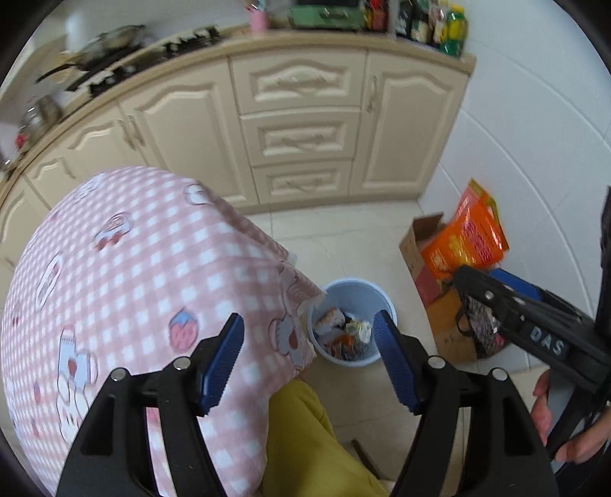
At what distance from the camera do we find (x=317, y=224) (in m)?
1.073

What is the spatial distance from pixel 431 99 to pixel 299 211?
77.3 cm

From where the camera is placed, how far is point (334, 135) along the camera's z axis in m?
0.760

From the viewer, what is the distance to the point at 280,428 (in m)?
0.274

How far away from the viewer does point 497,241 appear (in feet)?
1.975

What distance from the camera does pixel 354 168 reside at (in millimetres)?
913

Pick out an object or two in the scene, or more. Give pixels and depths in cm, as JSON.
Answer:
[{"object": "pink checked cloth", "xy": [134, 268], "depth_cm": 17.3}, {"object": "pale blue waste bin", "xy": [356, 285], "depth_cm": 67.0}]

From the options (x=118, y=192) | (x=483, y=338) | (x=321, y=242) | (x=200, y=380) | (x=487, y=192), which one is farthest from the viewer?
(x=321, y=242)

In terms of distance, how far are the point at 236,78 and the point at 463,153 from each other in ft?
2.781

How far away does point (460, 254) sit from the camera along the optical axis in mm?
715

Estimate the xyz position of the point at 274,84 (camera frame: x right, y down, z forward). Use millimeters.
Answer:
(-100, -514, 565)

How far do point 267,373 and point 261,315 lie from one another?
46 millimetres

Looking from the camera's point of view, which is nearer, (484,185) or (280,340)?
(280,340)

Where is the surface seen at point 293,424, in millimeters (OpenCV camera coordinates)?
(-20, 249, 282)

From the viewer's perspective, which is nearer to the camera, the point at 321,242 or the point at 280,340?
the point at 280,340

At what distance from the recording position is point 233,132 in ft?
2.274

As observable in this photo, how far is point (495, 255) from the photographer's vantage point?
0.609 metres

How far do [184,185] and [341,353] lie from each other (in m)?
0.687
